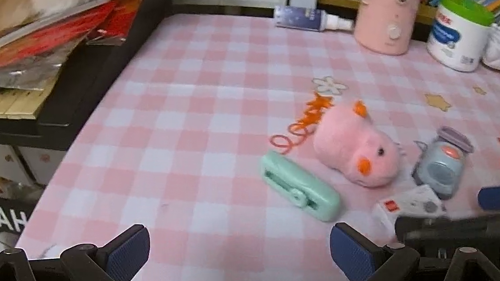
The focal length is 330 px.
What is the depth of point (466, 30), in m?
0.384
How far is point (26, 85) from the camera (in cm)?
27.2
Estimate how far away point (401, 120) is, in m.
0.334
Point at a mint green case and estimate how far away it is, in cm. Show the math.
Pixel: (300, 191)
Edge pixels: (260, 161), (339, 212)
Size in the image = sqrt((339 - 260)^2 + (212 - 161)^2) = 94 px
Actual size: about 7.2 cm
Depth = focal length * actual size / size in the image = 330 * 7.2 / 94 = 25.3 cm
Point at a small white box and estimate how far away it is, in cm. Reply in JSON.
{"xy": [408, 204], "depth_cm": 23.4}
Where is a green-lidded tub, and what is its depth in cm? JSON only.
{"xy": [460, 33], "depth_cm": 39.2}
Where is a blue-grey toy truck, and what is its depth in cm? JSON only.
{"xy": [441, 162], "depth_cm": 24.1}
